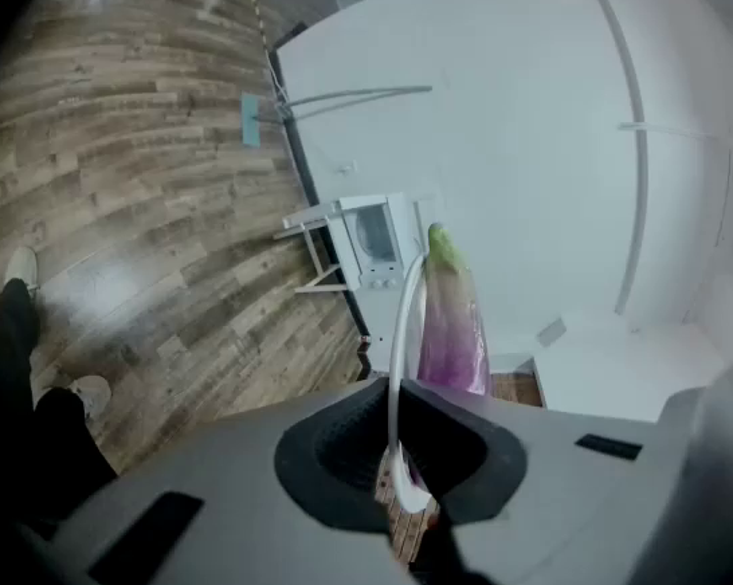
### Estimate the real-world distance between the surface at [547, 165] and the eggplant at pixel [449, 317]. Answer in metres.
1.21 metres

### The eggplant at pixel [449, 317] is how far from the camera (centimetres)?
11 centimetres

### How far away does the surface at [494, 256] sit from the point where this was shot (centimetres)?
104 centimetres

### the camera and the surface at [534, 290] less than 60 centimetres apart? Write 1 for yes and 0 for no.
0

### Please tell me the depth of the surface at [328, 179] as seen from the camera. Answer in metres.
1.18 metres

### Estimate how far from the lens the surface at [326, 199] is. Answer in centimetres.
126 centimetres

